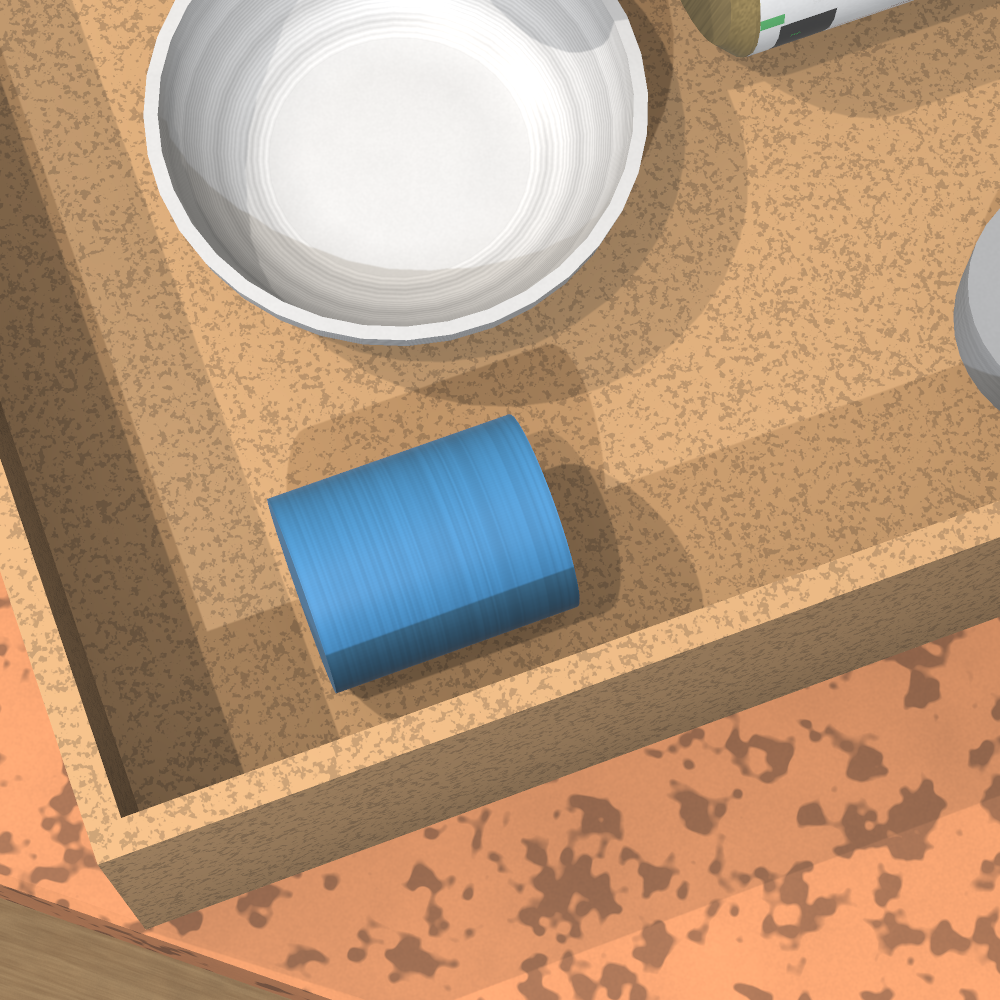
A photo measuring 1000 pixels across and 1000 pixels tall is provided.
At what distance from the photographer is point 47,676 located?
50.9 centimetres

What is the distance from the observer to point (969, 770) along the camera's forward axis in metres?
0.581

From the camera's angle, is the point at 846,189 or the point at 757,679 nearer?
the point at 757,679

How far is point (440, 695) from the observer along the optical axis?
1.911ft

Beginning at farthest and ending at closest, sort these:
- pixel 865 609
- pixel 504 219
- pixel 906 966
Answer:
pixel 504 219 → pixel 906 966 → pixel 865 609

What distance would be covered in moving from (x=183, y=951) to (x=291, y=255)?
150mm

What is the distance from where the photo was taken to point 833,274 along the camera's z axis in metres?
0.611

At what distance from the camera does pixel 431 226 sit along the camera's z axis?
2.001 feet

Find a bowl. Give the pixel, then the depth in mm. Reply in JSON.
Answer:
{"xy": [395, 153], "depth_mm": 615}

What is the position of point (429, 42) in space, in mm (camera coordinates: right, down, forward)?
(-16, -102, 623)

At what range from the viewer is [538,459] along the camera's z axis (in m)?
0.598

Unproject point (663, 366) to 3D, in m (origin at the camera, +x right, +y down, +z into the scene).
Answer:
(0.035, -0.029, 0.605)

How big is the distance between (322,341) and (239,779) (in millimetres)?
133

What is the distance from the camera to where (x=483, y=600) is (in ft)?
1.819

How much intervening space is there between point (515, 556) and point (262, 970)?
0.100 meters

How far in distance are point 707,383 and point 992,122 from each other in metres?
0.090

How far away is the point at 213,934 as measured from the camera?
57.0cm

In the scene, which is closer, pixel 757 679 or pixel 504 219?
pixel 757 679
